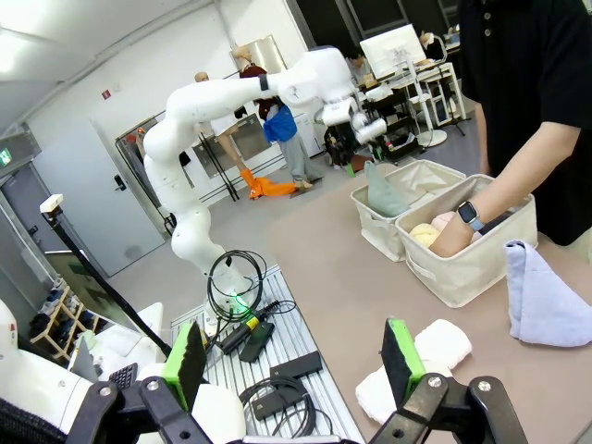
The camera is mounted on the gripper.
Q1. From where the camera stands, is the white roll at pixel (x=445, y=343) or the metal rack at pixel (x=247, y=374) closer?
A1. The white roll

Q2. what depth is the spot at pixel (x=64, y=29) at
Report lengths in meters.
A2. 1.90m

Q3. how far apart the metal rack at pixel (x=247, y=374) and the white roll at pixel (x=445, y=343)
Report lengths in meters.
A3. 0.62m

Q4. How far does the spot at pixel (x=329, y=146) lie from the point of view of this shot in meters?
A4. 4.21m

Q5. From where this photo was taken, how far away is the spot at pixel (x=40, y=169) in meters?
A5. 3.31m

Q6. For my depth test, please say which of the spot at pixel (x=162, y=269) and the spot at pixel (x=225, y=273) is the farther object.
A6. The spot at pixel (x=162, y=269)

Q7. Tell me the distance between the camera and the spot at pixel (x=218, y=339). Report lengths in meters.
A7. 1.08m

